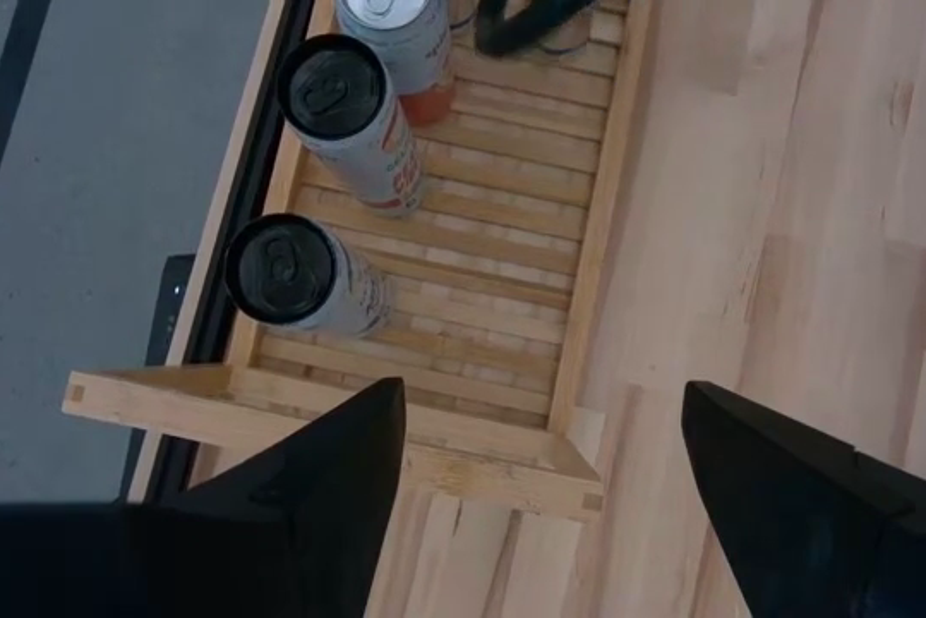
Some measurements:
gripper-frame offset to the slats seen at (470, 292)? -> Move the gripper 4.0 centimetres to the left, 7.4 centimetres down and 30.9 centimetres forward.
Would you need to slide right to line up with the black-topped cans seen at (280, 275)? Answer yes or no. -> no
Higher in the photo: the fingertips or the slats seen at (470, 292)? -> The slats seen at (470, 292) is higher in the photo.
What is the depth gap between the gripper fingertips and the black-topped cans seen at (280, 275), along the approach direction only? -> 16.1 centimetres ahead.
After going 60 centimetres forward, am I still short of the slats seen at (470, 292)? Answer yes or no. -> no
